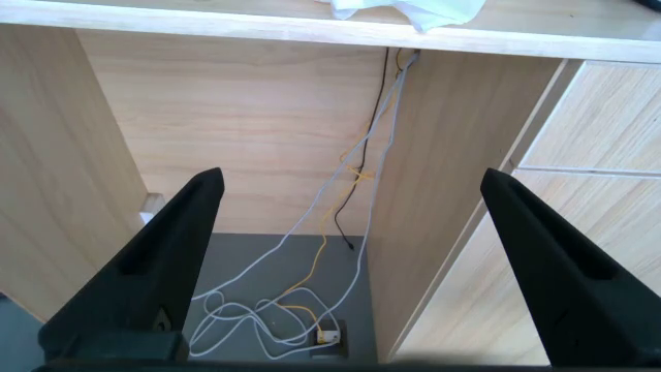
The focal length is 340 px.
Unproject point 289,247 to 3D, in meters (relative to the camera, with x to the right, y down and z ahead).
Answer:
(-0.148, 0.193, 1.254)

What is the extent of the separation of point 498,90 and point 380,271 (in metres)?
0.71

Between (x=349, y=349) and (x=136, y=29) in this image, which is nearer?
(x=136, y=29)

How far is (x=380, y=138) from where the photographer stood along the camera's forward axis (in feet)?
3.14

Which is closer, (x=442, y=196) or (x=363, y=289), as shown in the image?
(x=442, y=196)

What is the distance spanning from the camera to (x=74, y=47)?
0.77 m

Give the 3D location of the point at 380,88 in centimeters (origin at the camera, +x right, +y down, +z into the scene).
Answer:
(12.2, -26.0, 86.5)

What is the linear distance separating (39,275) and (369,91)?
32.07 inches

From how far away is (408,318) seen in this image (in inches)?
29.72

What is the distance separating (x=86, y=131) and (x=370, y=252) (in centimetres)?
87.5

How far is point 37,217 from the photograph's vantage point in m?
0.68

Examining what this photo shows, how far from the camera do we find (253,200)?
1163mm

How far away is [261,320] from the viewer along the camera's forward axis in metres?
1.09

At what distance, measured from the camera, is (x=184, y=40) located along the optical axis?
0.79 meters

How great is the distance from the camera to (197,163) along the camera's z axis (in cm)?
104.6

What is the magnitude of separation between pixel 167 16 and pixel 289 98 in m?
0.66

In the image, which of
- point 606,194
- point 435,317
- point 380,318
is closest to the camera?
point 606,194

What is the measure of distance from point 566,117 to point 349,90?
60.4cm

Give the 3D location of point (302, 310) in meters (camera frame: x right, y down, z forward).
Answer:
(-0.093, 0.371, 1.115)

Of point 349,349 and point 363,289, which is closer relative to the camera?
point 349,349

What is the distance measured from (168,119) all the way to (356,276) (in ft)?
2.48

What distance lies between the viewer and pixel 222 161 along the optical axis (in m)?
1.04

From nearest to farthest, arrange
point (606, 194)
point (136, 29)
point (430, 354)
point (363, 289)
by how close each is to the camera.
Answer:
1. point (136, 29)
2. point (606, 194)
3. point (430, 354)
4. point (363, 289)
